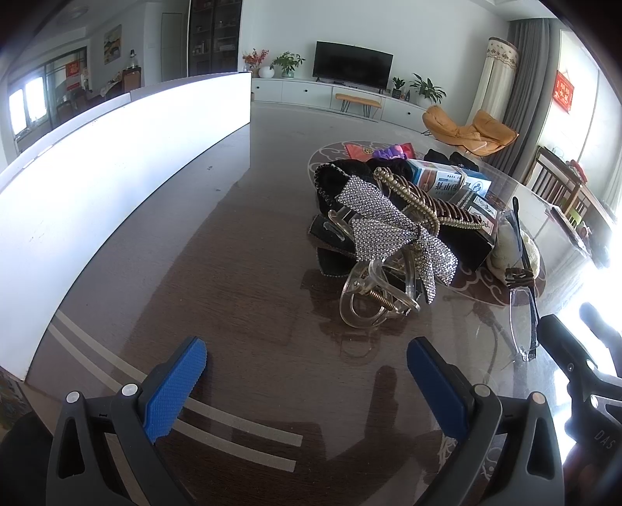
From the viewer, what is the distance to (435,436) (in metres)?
0.090

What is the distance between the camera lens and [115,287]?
127 mm

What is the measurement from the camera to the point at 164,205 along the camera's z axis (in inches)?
7.38

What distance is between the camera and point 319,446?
8.8cm

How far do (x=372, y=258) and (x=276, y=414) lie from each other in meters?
0.086

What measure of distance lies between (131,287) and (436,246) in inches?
7.52

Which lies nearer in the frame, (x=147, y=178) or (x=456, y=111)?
(x=147, y=178)

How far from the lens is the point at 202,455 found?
7.7cm

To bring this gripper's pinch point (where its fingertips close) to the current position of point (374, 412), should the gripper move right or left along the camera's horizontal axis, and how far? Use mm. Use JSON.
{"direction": "right", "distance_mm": 34}

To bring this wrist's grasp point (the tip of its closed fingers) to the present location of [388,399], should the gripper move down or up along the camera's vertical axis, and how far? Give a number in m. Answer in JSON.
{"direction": "down", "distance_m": 0.030}

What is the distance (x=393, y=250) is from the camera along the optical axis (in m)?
0.113

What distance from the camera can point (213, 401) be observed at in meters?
0.096

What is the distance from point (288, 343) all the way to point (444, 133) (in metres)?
2.190

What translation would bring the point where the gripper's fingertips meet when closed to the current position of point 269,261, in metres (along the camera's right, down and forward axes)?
(-0.023, -0.041, 0.025)

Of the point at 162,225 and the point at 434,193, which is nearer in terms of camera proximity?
the point at 162,225

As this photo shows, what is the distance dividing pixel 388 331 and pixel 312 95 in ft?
10.196

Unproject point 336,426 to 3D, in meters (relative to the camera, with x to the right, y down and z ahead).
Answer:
(0.015, 0.072, 0.095)

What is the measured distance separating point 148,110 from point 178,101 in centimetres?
4.6

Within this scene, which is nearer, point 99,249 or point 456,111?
point 99,249

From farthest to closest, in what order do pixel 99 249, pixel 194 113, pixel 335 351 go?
pixel 194 113
pixel 99 249
pixel 335 351

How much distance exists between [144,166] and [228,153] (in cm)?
11.8

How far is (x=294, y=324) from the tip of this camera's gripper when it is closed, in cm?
0.8

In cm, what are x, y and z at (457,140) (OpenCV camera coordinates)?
(125.0, -107.5, 146.2)

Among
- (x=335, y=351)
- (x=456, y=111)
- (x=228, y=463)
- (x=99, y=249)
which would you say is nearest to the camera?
(x=228, y=463)

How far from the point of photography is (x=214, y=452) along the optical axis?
79mm

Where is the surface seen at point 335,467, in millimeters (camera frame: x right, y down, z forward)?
(13, 89, 81)

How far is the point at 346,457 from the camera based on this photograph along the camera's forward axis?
3.32 inches
